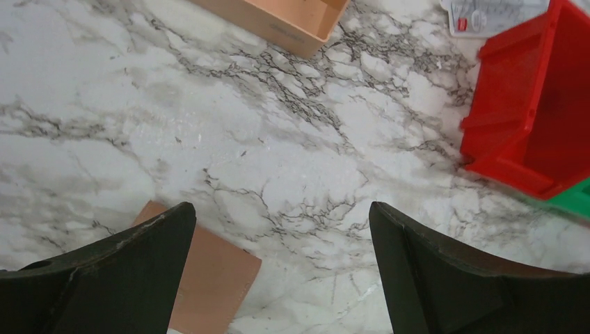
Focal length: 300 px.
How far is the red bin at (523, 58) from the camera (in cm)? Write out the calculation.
Actual size ≈ 18.0 cm
Edge pixels: (525, 22), (525, 193)
Size in the image = 193 - 22 = 171 px
Depth = focal length × actual size / size in the image = 300 × 18.0 / 171 = 31.6 cm
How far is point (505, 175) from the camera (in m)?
0.313
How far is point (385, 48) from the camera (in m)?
0.314
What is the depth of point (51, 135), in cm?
22.2
